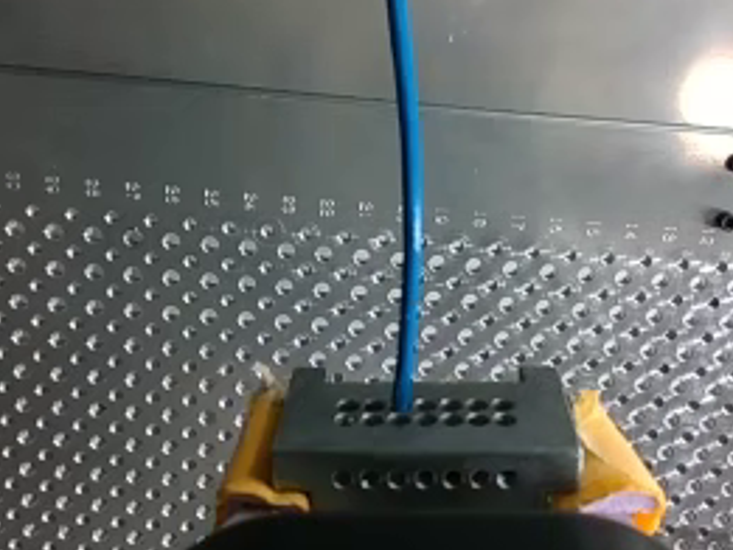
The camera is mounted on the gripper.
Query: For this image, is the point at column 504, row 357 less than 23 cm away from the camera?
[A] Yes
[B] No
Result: B
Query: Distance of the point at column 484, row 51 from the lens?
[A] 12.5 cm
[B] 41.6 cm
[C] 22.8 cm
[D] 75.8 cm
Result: B
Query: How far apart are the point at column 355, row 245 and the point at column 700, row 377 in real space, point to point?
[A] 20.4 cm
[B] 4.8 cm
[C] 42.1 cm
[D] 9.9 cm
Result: A
